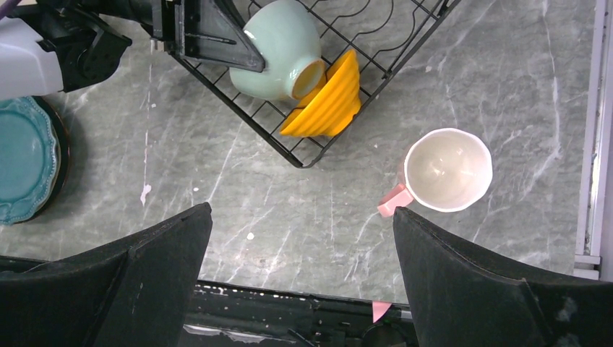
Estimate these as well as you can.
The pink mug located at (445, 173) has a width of 8.7 cm.
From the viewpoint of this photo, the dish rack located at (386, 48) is 42.1 cm away.
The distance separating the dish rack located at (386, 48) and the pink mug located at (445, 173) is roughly 19.5 cm.
